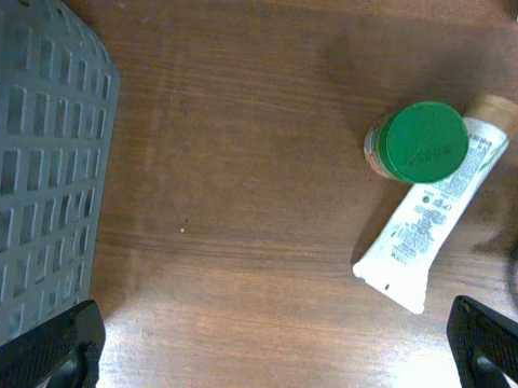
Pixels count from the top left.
> Gripper-to-grey basket near (26, 75) alignment offset, please. Roughly is fine. Reply in plain English.
To face the grey basket near (26, 75) head-on, the hand should translate 147 mm to the left and 46 mm up.
> Would the green-lidded jar near (418, 140) remain out ahead of the end effector after it moves 400 mm forward? True or false?
false
> how far sideways is the green-lidded jar near (418, 140) from the tool tip
Roughly is fine. Reply in plain English.
Measured left/right from the fingertips, the green-lidded jar near (418, 140) sits 110 mm to the right.
> How much more forward travel do the fingers need to be level with the grey basket near (26, 75)? Roughly is fine. Reply in plain English.
Along the tool axis, the grey basket near (26, 75) sits beyond the tool tip by 141 mm.
